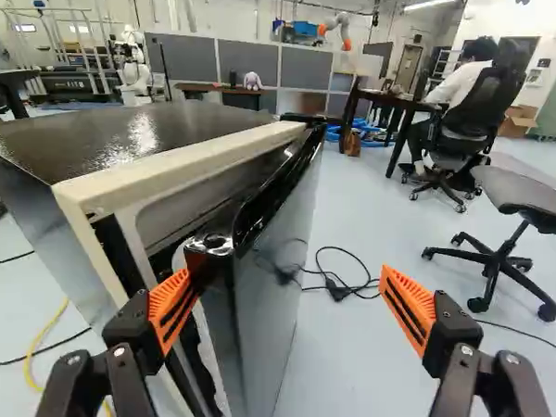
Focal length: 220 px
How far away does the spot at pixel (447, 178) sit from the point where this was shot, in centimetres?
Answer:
I'd say 217.5 cm.
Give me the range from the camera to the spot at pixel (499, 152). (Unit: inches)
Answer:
Maybe 139.1 in.
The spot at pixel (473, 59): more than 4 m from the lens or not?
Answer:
no
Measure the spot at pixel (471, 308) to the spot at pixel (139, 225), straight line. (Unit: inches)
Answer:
About 55.6 in, straight-line.
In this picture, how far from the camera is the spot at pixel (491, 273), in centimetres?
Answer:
Around 103.4 cm.
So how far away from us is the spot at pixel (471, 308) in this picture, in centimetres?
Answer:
99.5 cm or so.
